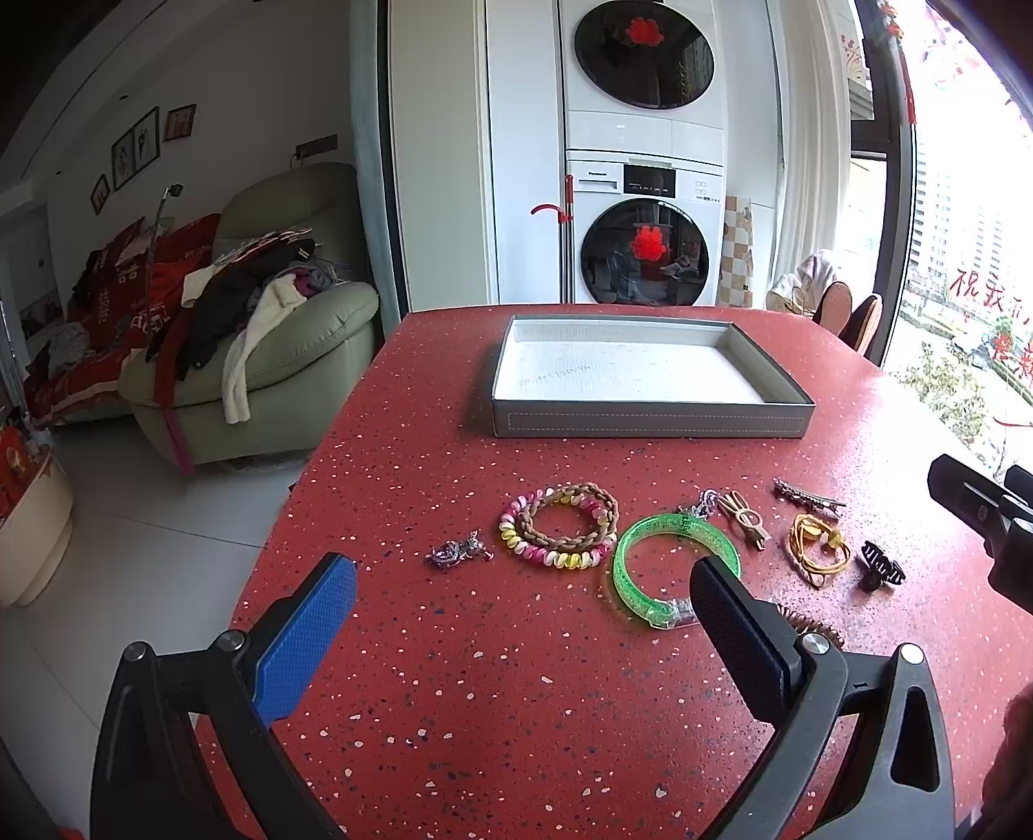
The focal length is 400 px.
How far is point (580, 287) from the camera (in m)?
1.402
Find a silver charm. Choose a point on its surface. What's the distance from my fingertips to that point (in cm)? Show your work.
Where the fingertips would meet: pixel (519, 545), depth ≈ 13.1 cm
Silver charm: pixel (453, 552), depth ≈ 22.5 cm
Ahead = object depth - fingertip depth = 22.5 - 13.1 = 9.4 cm
Right of the fingertips ≈ -3.9 cm
Down from the fingertips ≈ 3.0 cm
Distance = √(ahead² + right² + down²) = √(9.4² + (-3.9)² + 3.0²) = 10.6 cm
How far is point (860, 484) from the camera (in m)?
0.252
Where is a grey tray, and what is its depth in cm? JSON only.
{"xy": [568, 375], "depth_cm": 40.6}
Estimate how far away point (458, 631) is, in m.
0.191
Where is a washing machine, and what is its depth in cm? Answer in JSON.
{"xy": [647, 217], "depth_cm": 122.0}
